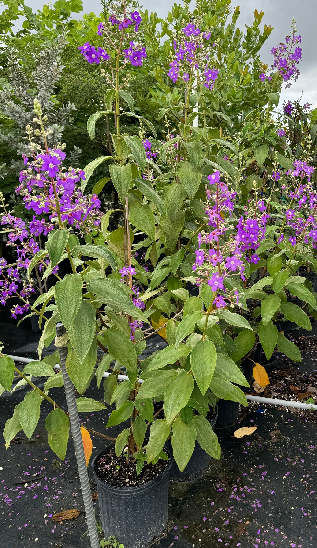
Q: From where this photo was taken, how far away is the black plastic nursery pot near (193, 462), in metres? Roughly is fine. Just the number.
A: 1.9
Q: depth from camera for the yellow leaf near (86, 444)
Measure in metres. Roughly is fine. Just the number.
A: 1.6
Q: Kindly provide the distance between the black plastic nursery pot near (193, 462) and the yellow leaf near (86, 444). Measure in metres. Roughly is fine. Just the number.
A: 0.5
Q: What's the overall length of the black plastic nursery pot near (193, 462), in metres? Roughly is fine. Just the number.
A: 0.3
